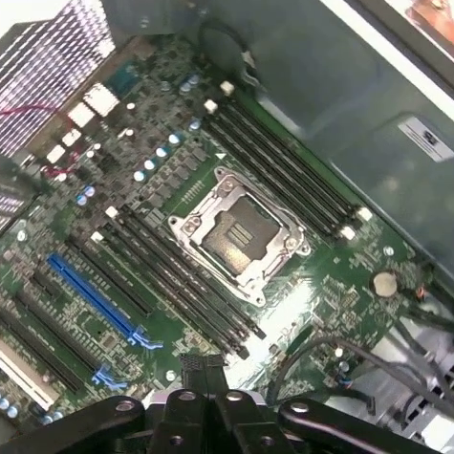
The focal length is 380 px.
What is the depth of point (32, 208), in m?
0.31
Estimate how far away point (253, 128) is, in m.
0.31
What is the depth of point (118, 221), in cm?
30.3
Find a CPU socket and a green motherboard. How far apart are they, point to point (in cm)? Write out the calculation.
CPU socket: pixel (236, 233), depth ≈ 30.5 cm
Green motherboard: pixel (158, 150), depth ≈ 30.1 cm
Gap in the image plane ≈ 9.2 cm
Depth gap = 30.5 − 30.1 = 0.4 cm
Straight-line distance = √(gap in the image plane² + depth gap²) = √(9.2² + 0.4²) = 9.2 cm
